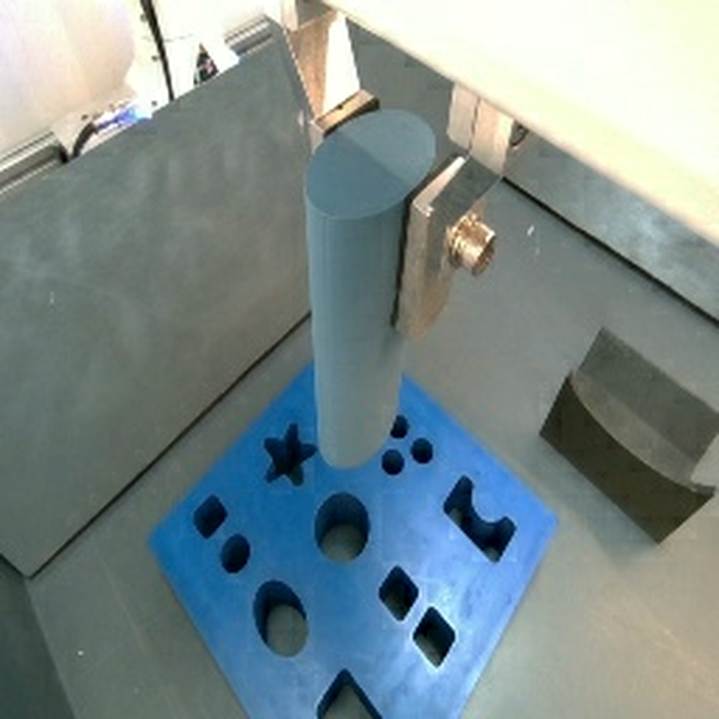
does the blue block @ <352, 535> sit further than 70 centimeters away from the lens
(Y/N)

N.

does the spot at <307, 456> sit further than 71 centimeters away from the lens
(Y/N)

N.

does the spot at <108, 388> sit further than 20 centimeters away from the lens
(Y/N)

Y.

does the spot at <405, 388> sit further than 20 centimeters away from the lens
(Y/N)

Y.

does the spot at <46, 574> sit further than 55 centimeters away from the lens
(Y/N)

N.

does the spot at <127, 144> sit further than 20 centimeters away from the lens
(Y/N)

Y.

